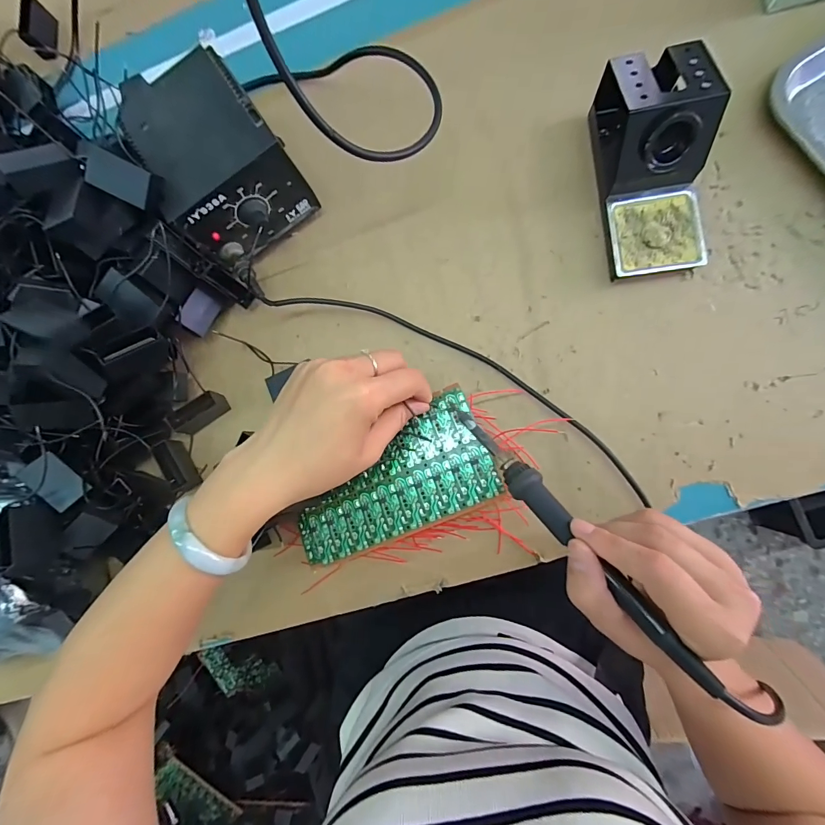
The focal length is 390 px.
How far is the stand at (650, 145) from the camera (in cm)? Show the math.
Endpoints: (642, 53), (674, 271)
Physical size: about 17.8 cm
Apparent size = sqrt((674 - 642)^2 + (271 - 53)^2) = 220 px
Distance = focal length * physical size / apparent size = 390 * 17.8 / 220 = 31.6 cm
